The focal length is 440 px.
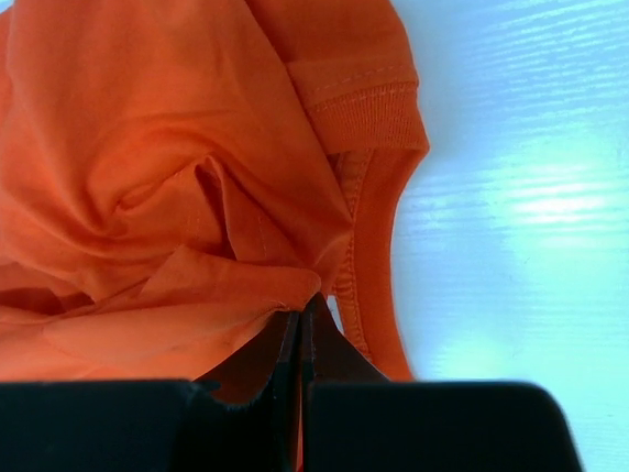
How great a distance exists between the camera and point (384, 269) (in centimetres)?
18.4

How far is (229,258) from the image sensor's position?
0.182 m

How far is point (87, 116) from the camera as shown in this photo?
16.0 centimetres

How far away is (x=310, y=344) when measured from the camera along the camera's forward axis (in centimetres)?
9.6

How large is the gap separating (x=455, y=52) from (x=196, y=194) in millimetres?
107

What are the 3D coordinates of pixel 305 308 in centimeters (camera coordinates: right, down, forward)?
(-0.3, 2.1, 12.5)

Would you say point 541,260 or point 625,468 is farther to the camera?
point 625,468

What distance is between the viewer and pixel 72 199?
17.7cm

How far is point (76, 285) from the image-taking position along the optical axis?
21.0cm

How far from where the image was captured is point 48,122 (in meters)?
0.156

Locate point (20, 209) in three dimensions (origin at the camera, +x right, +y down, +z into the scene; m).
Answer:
(-0.126, -0.011, 0.186)

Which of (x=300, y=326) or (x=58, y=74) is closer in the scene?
(x=300, y=326)

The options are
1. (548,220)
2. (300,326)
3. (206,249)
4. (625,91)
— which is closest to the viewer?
(300,326)

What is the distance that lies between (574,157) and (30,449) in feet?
0.547

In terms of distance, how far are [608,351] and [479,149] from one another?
112mm

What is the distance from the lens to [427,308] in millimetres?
195

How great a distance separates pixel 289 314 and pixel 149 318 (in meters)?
0.095

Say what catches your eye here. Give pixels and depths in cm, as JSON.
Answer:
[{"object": "shirt", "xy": [133, 142], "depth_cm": 16.8}]
